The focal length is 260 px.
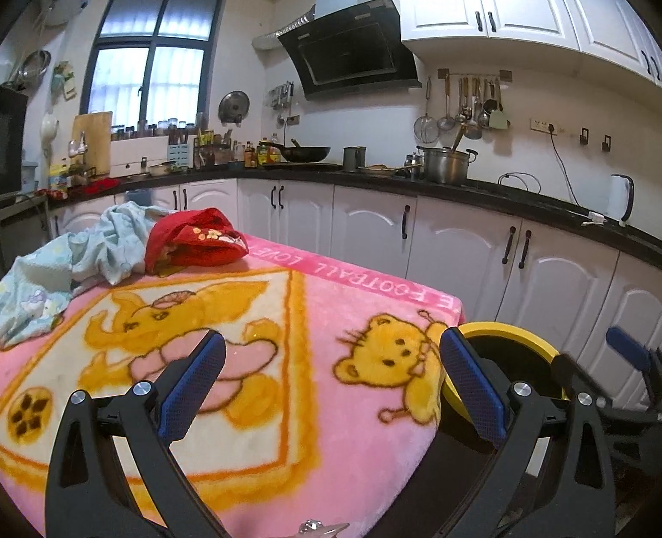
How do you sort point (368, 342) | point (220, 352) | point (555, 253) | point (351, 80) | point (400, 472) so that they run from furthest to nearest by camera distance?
point (351, 80), point (555, 253), point (368, 342), point (400, 472), point (220, 352)

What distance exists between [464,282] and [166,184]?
158.3cm

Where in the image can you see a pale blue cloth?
(74, 264)

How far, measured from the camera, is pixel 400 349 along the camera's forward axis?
0.319 meters

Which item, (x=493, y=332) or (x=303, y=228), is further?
(x=303, y=228)

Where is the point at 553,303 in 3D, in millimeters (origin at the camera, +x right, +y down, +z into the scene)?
(748, 122, 642)

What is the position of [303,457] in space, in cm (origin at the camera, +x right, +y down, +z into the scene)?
(-2.2, 15.6, 17.5)

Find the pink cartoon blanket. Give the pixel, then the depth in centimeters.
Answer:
(244, 333), 33.3 centimeters

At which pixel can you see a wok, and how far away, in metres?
(304, 153), 1.429 metres

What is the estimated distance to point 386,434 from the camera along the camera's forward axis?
0.201 meters

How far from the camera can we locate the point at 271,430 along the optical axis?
19.8 centimetres

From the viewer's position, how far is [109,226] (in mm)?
433

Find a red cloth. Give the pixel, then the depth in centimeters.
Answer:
(197, 243), 46.9 centimeters

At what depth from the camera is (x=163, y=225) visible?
0.457 meters

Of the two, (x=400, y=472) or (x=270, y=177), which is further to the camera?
(x=270, y=177)

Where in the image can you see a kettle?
[620,196]

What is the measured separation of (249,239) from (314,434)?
620 millimetres

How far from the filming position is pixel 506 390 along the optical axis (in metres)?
0.066

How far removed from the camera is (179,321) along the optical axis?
33.4cm

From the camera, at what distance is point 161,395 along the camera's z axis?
64mm

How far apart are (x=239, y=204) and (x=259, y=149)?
0.581 metres

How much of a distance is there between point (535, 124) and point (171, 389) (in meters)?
1.544
